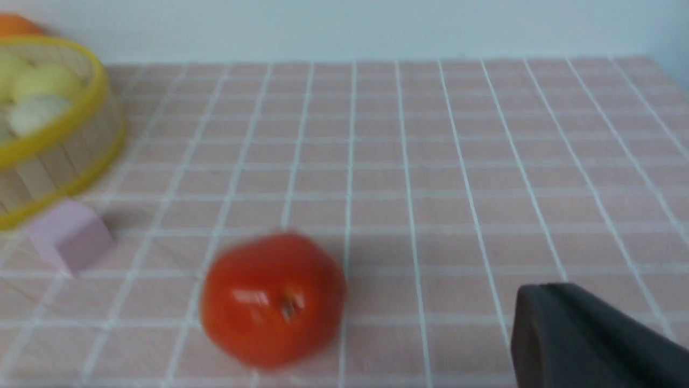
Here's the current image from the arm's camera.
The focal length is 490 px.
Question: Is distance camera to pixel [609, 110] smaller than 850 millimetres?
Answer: Yes.

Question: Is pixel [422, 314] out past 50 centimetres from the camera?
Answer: No.

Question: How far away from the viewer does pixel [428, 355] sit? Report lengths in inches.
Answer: 11.3 inches from the camera.

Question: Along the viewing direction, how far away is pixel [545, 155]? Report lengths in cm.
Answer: 43.4 centimetres.

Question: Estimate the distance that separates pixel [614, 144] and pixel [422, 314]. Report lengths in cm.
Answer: Looks like 26.5 centimetres.

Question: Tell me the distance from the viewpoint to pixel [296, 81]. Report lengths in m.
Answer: 0.534 metres from the camera.

